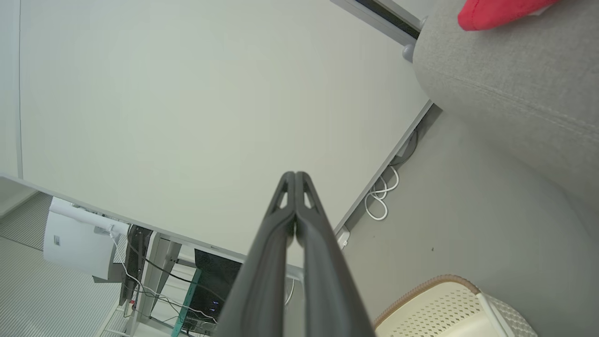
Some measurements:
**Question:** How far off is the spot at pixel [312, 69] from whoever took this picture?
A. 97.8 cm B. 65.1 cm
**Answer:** B

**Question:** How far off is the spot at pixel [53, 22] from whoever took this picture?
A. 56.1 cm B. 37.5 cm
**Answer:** A

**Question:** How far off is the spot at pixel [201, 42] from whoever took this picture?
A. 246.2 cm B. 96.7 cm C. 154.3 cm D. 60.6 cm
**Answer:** D

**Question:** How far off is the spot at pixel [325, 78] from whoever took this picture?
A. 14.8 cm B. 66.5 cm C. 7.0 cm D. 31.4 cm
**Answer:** B

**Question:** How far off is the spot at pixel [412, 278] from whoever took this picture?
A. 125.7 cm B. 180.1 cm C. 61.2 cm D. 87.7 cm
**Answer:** C

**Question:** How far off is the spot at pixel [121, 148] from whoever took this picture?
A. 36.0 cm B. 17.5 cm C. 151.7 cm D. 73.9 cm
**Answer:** D

